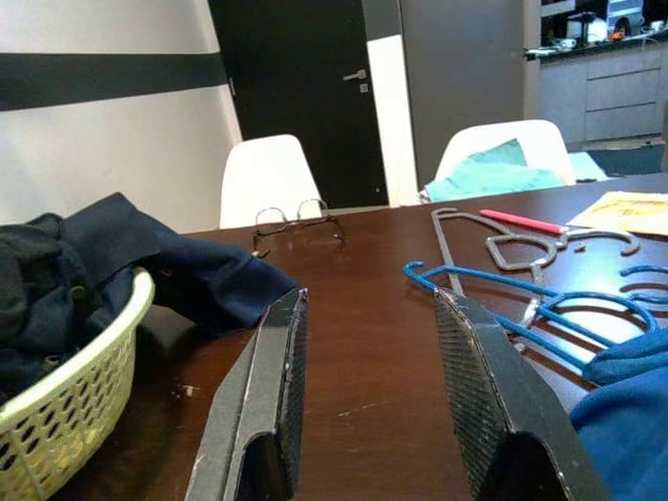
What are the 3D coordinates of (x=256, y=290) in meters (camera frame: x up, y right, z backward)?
(-0.047, -0.079, -0.434)

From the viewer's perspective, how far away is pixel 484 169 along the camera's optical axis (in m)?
0.884

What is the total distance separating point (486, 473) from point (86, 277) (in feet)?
1.050

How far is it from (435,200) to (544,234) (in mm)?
332

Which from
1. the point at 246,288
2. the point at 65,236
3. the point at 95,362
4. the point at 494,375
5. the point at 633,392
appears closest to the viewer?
the point at 494,375

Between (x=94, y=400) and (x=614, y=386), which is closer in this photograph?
(x=614, y=386)

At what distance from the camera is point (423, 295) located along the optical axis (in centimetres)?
40.9

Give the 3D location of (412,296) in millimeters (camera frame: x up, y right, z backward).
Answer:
(-50, 76, -409)

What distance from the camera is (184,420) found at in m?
0.310

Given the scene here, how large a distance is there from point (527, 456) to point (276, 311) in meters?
0.056

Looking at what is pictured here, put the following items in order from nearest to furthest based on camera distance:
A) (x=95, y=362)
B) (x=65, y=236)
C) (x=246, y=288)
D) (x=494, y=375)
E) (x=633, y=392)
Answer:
(x=494, y=375), (x=633, y=392), (x=95, y=362), (x=65, y=236), (x=246, y=288)

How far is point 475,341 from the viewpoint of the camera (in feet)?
0.274

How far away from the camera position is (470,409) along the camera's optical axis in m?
0.083

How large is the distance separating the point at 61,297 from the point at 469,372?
0.945 feet

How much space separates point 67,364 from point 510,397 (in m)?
0.238

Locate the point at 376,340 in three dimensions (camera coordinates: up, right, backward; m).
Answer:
(-0.080, 0.035, -0.353)

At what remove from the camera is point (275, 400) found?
2.80 inches

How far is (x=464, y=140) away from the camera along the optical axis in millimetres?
976

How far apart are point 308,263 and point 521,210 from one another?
0.287m

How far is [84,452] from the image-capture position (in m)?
0.262

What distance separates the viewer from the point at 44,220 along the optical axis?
1.124ft

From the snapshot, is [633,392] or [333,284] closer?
[633,392]

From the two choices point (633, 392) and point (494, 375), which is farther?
point (633, 392)
